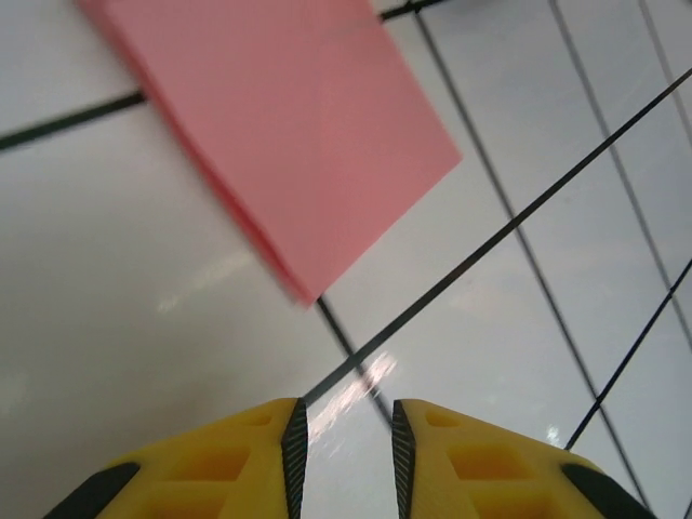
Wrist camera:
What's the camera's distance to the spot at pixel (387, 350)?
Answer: ~5.9 in
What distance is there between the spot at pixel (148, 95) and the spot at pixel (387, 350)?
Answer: ~4.3 in
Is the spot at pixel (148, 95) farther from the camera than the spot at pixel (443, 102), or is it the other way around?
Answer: The spot at pixel (443, 102)
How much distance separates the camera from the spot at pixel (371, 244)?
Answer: ~5.9 in
